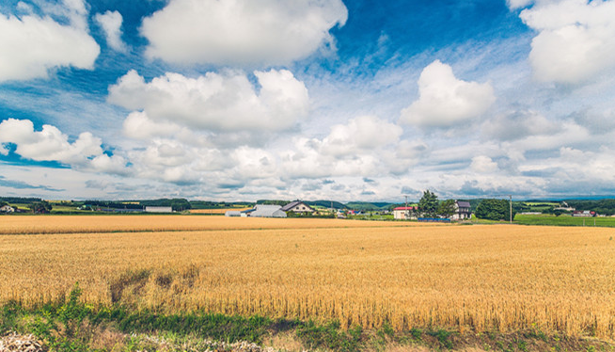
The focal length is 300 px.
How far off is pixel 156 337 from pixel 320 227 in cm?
5414

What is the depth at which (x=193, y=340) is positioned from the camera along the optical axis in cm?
723

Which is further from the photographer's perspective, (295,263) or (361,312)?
(295,263)

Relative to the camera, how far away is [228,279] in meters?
13.3

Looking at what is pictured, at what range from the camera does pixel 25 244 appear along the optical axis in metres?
27.3

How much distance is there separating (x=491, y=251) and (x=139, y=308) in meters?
25.9

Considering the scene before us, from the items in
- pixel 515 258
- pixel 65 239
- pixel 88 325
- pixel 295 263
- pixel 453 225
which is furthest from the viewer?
pixel 453 225

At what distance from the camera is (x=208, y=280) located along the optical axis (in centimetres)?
1323

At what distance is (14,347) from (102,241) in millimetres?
28093

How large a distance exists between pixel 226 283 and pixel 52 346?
6.49 m

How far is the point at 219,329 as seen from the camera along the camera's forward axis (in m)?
8.23

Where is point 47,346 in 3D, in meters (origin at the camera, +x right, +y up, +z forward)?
(-5.76, -3.79, 6.58)

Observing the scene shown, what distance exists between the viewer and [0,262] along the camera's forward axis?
17398mm

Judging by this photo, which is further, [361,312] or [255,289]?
[255,289]

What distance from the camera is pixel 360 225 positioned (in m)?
69.8

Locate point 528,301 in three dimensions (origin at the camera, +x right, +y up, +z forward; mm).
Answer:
(7035, -4031, 9837)

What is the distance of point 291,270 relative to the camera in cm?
1489

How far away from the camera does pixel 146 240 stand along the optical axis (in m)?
31.7

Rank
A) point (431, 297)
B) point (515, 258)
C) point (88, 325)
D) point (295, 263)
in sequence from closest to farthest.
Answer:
point (88, 325), point (431, 297), point (295, 263), point (515, 258)

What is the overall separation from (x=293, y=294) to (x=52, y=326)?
646 cm

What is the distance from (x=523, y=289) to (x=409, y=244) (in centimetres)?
1792

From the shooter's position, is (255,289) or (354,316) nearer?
(354,316)

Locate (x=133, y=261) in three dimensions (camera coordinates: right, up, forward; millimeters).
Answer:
(-10418, -5116, 17807)
